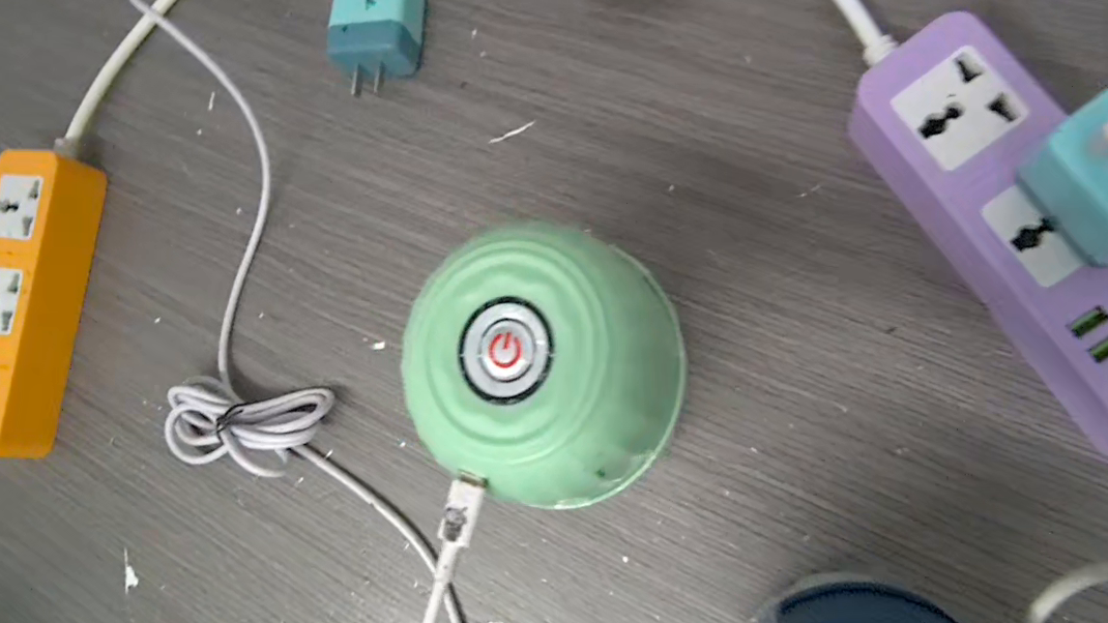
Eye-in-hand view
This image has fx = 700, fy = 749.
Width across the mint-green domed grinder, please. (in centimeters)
8.6 centimetres
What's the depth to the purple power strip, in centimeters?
24.9 centimetres
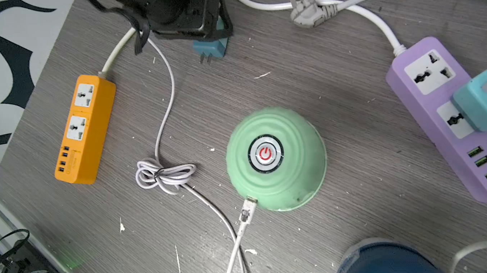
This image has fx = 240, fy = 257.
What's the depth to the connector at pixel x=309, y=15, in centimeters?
29.5 centimetres
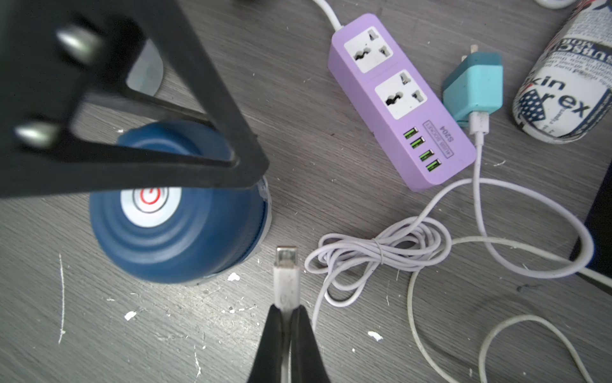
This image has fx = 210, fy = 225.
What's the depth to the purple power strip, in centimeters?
17.5 centimetres
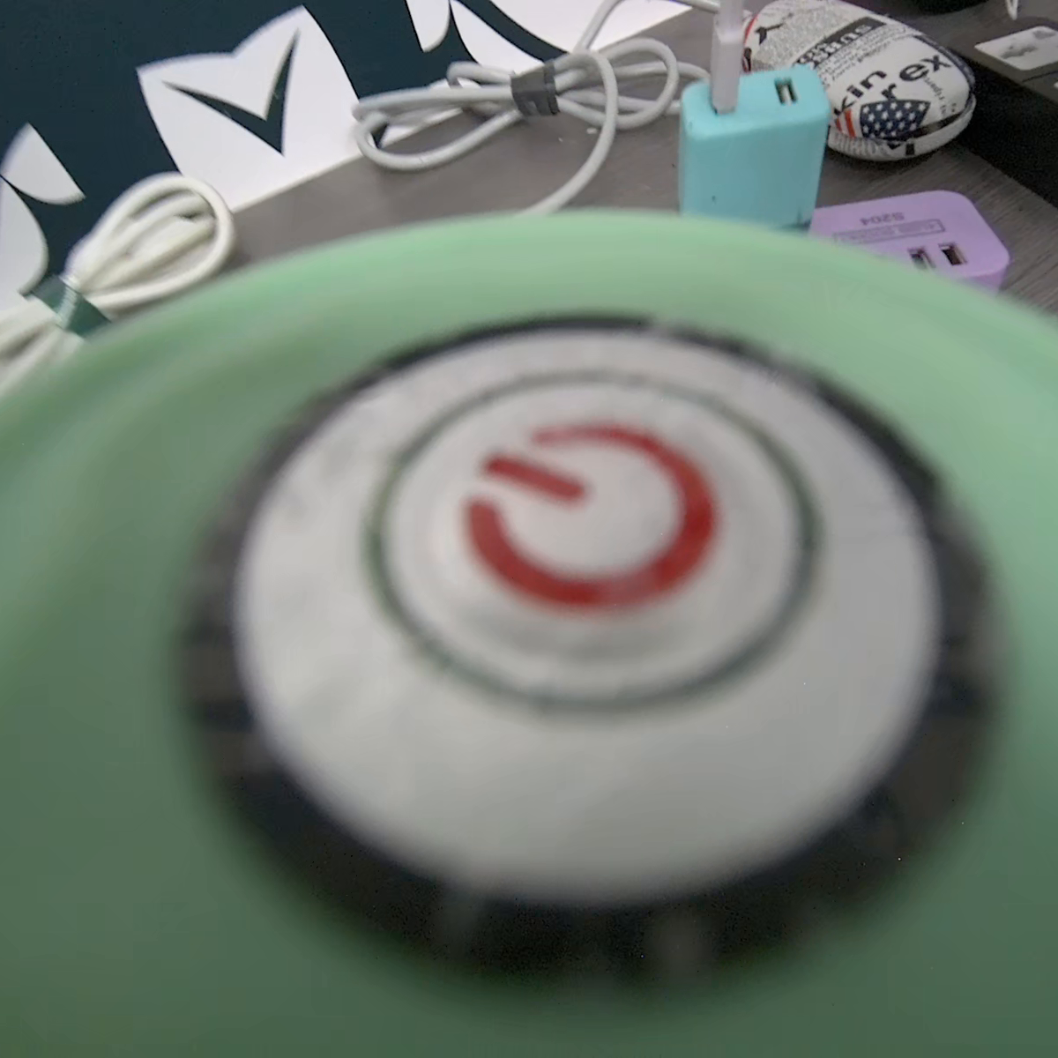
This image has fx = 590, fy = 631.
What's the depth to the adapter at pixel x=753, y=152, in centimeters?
17.1 centimetres
